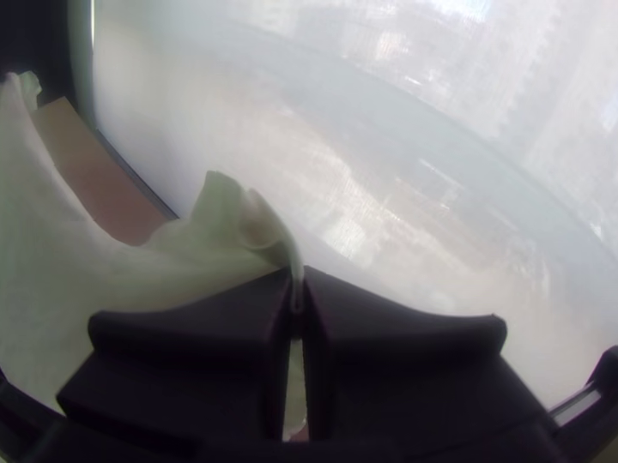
Prompt: What depth would a depth sensor at the camera report for pixel [445, 111]? [mm] No need to be exact.
Response: 311 mm

Prompt: What depth would a depth sensor at the camera report for pixel [530, 163]? [mm] No need to be exact.
Response: 277 mm

Prompt: What depth would a depth sensor at the camera report for pixel [386, 51]? [mm] No need to be exact.
Response: 308 mm

Prompt: What depth would a depth sensor at the camera report for pixel [425, 14]? [mm] No need to be exact.
Response: 257 mm

Prompt: What depth would a depth sensor at the camera report for pixel [357, 243]? [mm] No need to be exact.
Response: 517 mm

Prompt: What depth would a depth sensor at the camera report for pixel [342, 16]? [mm] No need to be exact.
Response: 311 mm

